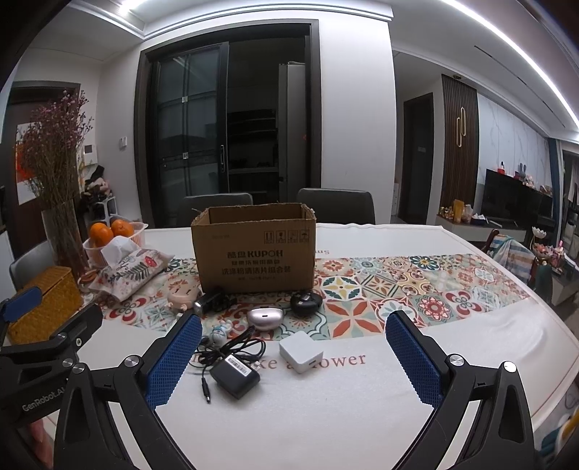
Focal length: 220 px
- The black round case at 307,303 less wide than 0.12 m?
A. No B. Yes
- B
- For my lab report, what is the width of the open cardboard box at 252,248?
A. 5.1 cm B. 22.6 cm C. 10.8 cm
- B
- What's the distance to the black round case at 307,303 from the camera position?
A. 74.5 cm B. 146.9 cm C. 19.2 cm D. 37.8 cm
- D
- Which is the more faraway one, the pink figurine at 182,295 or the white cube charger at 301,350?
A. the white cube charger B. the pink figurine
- B
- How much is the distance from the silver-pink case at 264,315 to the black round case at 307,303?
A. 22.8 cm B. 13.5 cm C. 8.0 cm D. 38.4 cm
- C
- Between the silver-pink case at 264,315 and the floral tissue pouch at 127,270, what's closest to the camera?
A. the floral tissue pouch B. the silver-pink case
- B
